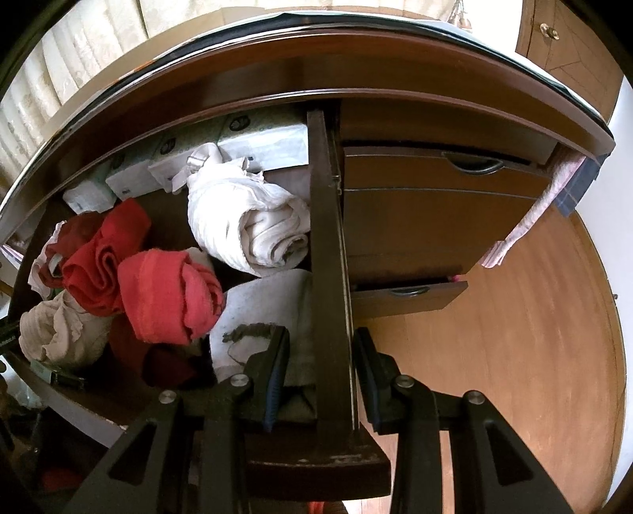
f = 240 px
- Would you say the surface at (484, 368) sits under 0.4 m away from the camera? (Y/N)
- N
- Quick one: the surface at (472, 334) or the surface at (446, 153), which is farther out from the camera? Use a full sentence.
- Between the surface at (446, 153) and the surface at (472, 334), the object deeper in the scene is the surface at (472, 334).
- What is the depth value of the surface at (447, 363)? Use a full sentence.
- The range from the camera to the surface at (447, 363) is 0.672 m.
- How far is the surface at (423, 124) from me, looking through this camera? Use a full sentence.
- Relative to the camera, the surface at (423, 124) sits at a depth of 0.178 m.
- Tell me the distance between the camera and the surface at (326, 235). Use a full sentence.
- In this image, the depth of the surface at (326, 235) is roughly 0.116 m.
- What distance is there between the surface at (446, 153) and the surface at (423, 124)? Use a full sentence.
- The Euclidean distance from the surface at (446, 153) to the surface at (423, 124) measures 0.046 m.
